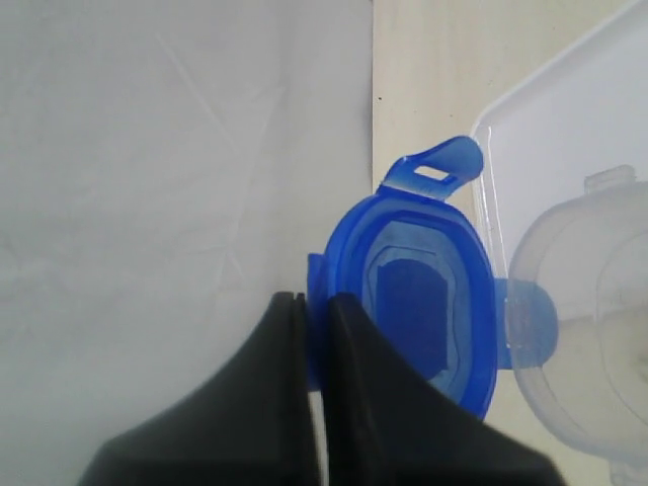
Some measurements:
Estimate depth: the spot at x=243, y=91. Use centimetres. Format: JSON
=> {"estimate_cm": 63.7}
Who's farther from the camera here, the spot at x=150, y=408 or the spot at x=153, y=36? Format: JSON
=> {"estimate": "spot at x=153, y=36"}
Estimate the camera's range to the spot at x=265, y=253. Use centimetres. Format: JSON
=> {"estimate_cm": 59.0}
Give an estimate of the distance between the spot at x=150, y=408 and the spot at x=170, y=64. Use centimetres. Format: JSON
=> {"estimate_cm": 39.4}
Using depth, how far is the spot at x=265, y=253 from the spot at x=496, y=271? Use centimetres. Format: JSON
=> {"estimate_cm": 27.2}
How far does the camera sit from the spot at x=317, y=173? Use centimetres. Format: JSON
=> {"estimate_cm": 64.3}
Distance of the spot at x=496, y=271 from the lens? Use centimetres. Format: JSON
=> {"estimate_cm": 42.2}
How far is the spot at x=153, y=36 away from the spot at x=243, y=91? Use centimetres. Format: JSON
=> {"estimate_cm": 12.3}
